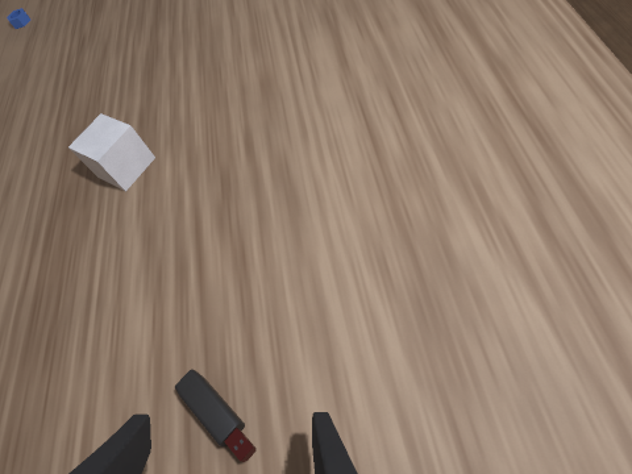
Input: How far from the camera would you say the block @ column 112, row 152 is?
Output: 28.6 cm
Input: From where this photo was taken, how far away is the nut @ column 19, row 19?
Output: 46.1 cm
Input: Could you estimate how far the plug @ column 215, row 415 is from the camera?
Output: 20.5 cm
Input: I want to know how far pixel column 362, row 19 is from the camera.
Output: 34.8 cm
Input: The block @ column 112, row 152 is how far from the plug @ column 215, row 415?
Output: 18.3 cm
